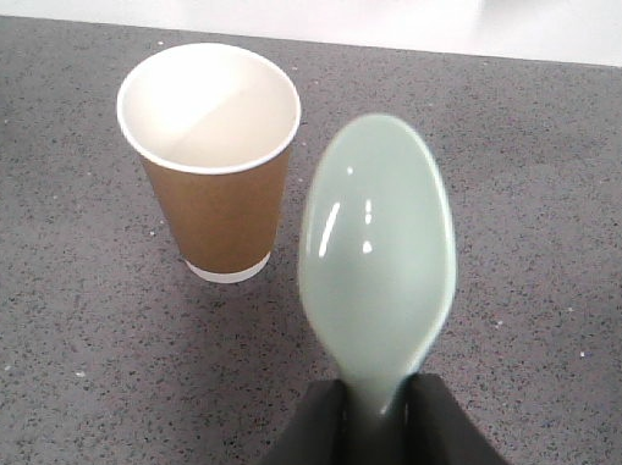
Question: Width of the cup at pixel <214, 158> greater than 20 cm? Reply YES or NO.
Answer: NO

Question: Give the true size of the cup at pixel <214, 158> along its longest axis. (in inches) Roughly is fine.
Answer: 5 in

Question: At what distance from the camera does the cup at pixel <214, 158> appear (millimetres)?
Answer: 366 mm

